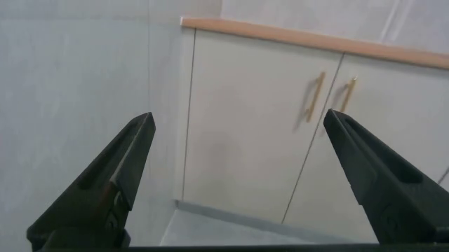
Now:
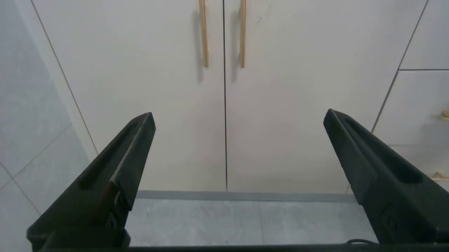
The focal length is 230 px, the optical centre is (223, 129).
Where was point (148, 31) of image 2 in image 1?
[270, 87]
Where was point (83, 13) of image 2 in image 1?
[227, 66]
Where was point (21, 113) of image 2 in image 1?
[160, 130]
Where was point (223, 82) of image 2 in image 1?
[313, 133]
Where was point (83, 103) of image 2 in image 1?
[194, 127]
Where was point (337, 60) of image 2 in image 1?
[408, 135]
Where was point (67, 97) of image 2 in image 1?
[183, 121]
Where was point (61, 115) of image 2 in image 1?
[174, 133]
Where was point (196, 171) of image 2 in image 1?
[261, 200]
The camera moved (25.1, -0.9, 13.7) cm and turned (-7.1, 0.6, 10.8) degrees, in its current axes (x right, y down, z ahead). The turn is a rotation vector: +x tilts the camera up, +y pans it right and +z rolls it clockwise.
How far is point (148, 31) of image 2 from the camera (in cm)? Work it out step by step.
In image 1: (270, 87)
Lens distortion: small
Without the rotation = (270, 87) rotated by (7.1, -0.6, -10.8) degrees = (257, 49)
Disparity in x = 257 - 148 = 109 px
Pixels from centre = 257 - 223 = 34 px
Depth = (focal length * move right - pixels from centre * move ahead) / disparity = (230 * 25.1 - 34 * 13.7) / 109 = (5773 - 465.8) / 109 = 5307.2 / 109 = 48.7 cm
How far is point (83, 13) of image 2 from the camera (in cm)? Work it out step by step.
In image 1: (227, 66)
Lens distortion: small
Without the rotation = (227, 66) rotated by (7.1, -0.6, -10.8) degrees = (210, 35)
Disparity in x = 210 - 83 = 127 px
Pixels from centre = 210 - 223 = -13 px
Depth = (focal length * move right - pixels from centre * move ahead) / disparity = (230 * 25.1 - (-13) * 13.7) / 127 = (5773 - (-178.1)) / 127 = 5951.1 / 127 = 46.9 cm
